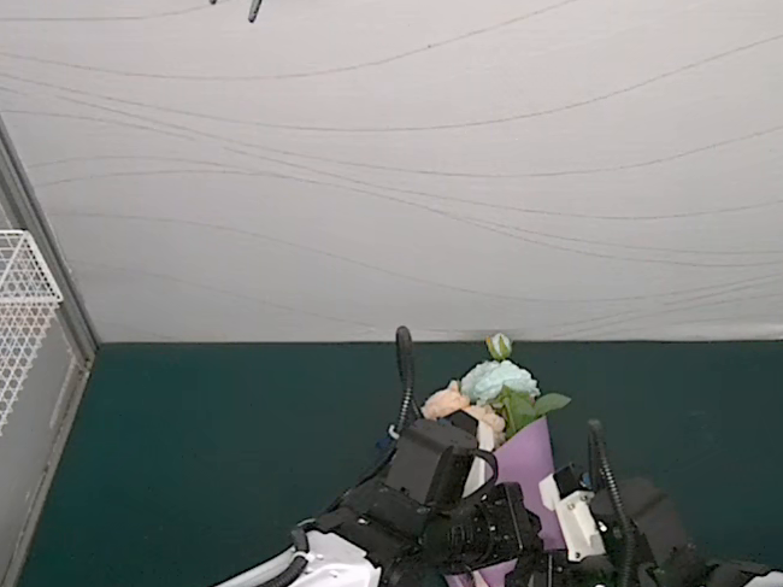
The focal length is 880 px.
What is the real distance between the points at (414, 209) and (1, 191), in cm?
48.6
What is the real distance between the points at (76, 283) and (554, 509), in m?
0.751
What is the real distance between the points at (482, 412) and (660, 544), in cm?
42.5
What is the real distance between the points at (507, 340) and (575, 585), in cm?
44.9
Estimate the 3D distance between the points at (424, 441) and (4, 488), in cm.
65.7
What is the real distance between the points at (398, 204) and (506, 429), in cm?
31.1
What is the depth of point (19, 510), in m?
1.108
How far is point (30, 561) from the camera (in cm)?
102.1
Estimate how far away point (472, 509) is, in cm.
79.9
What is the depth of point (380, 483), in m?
0.712
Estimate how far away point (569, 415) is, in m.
1.120
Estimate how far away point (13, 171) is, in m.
1.026
